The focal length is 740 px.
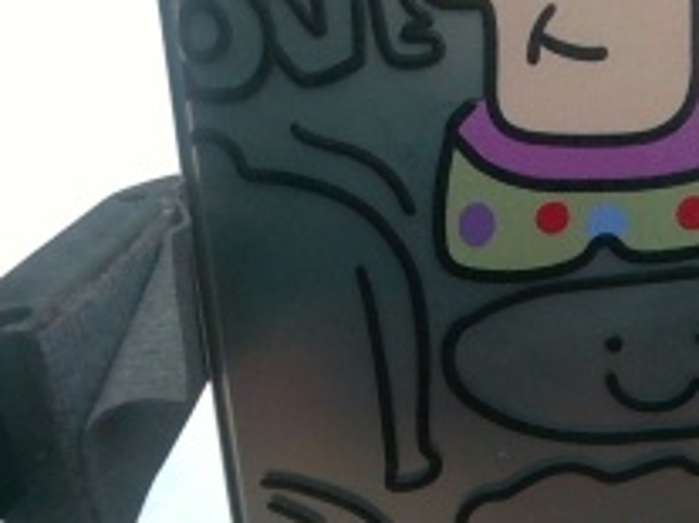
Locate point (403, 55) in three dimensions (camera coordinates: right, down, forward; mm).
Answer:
(5, -20, 71)

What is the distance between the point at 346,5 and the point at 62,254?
0.037 m

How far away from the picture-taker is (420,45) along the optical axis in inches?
2.76

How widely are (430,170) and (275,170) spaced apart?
1.5 centimetres

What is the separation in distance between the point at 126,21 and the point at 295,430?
0.807ft

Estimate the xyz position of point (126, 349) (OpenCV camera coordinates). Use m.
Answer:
(-0.021, 0.009, 0.078)

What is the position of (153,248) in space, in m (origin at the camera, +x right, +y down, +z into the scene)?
(-0.019, -0.001, 0.080)

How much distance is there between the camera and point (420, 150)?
7.3 centimetres

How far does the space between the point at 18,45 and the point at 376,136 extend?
9.33 inches

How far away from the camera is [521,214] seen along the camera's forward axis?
73mm

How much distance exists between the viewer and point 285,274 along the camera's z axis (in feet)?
0.257

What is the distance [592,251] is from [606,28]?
2.2 centimetres

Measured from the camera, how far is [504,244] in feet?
0.241

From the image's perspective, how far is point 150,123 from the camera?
25.1 cm

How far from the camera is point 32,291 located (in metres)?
0.072

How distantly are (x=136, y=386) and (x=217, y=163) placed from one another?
0.94 inches

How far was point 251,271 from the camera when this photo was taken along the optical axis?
7.9 centimetres

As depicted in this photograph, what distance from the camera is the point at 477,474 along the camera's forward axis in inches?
3.13
